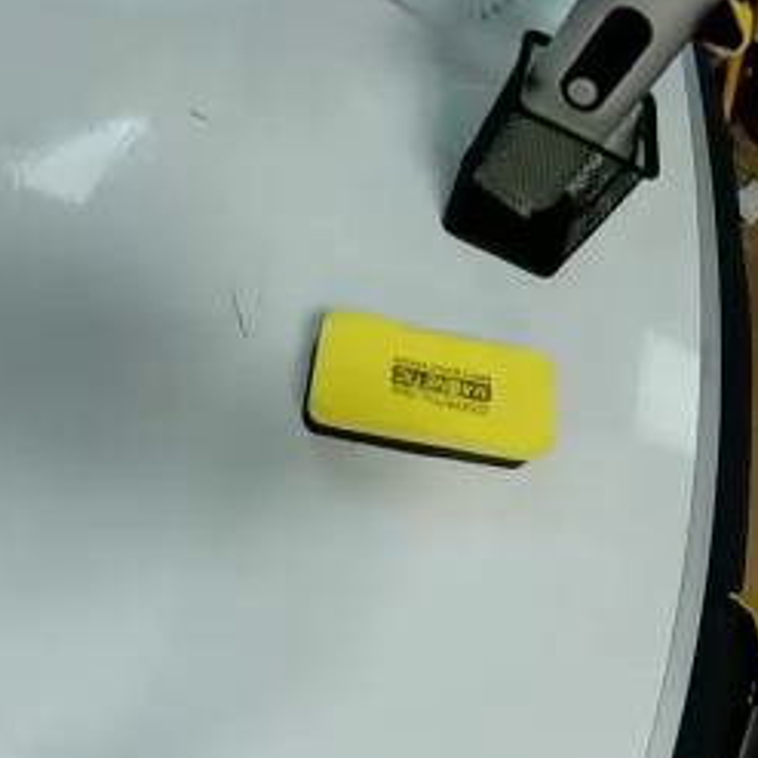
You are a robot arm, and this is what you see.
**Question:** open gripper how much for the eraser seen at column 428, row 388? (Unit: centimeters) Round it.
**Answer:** The eraser seen at column 428, row 388: about 5 cm.

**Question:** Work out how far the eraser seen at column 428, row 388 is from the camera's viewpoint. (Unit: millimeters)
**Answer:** It's roughly 275 mm from the lens.

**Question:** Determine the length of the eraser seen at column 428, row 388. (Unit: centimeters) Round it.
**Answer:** Somewhere around 11 cm.

